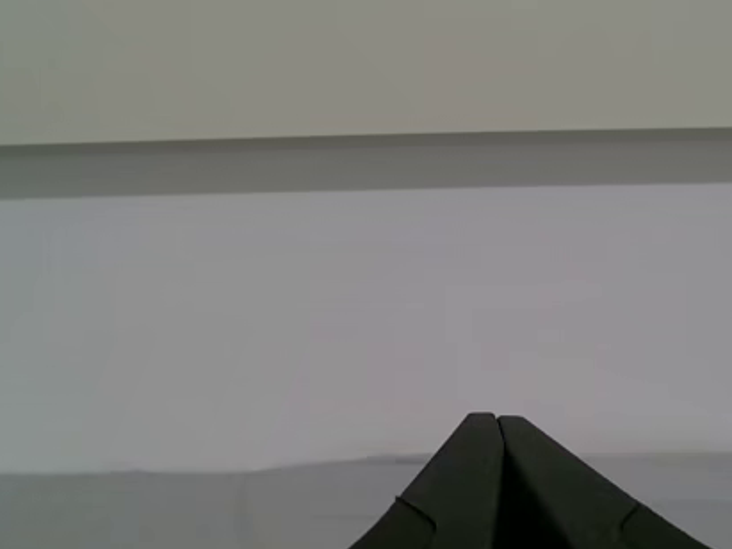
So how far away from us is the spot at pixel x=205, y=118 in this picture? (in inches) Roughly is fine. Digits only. 17
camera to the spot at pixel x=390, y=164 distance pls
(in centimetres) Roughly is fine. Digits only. 46
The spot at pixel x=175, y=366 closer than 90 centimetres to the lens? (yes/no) Yes.
